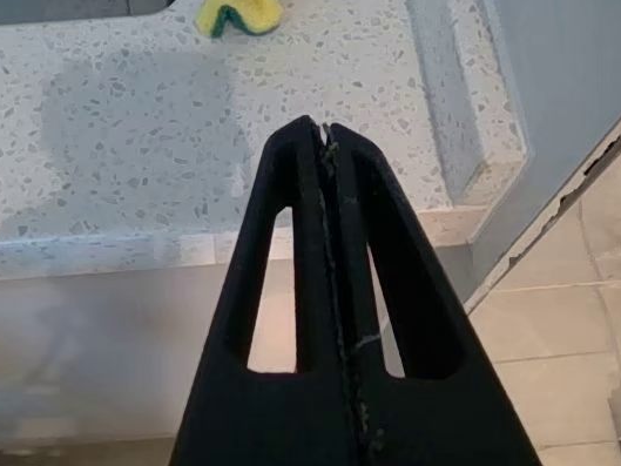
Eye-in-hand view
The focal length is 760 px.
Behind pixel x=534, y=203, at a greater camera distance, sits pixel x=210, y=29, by forty-three millimetres.
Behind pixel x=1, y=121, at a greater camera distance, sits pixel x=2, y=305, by eighty-five millimetres.
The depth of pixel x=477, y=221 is three hundred sixteen millimetres.
